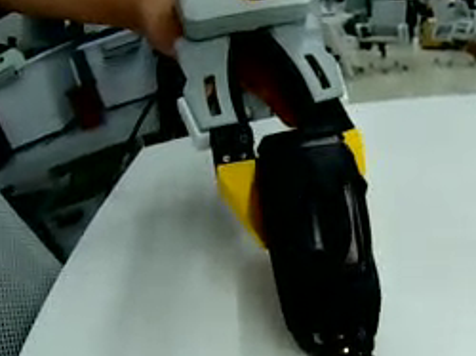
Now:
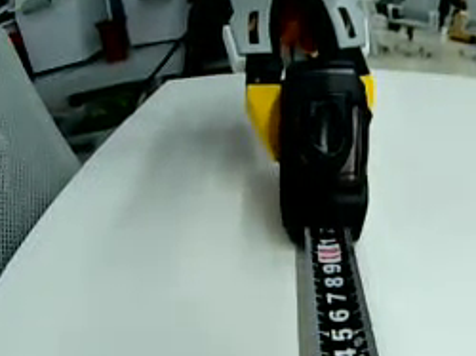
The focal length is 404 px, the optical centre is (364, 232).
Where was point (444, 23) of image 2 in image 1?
[414, 34]
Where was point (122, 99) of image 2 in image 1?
[104, 167]
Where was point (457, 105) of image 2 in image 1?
[448, 129]
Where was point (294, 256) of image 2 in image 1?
out of view
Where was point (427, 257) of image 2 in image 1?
[452, 328]
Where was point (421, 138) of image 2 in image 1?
[418, 176]
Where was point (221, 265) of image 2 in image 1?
out of view
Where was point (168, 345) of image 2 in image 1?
out of view
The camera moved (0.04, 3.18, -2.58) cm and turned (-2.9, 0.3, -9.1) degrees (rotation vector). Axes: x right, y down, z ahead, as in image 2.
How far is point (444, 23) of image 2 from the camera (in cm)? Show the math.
Match in image 1: (414, 34)
Lens distortion: too large to triangulate
Depth ≈ 463.5 cm
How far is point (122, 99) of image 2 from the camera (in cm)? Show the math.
Match in image 1: (104, 167)
Lens distortion: too large to triangulate
Depth ≈ 129.1 cm
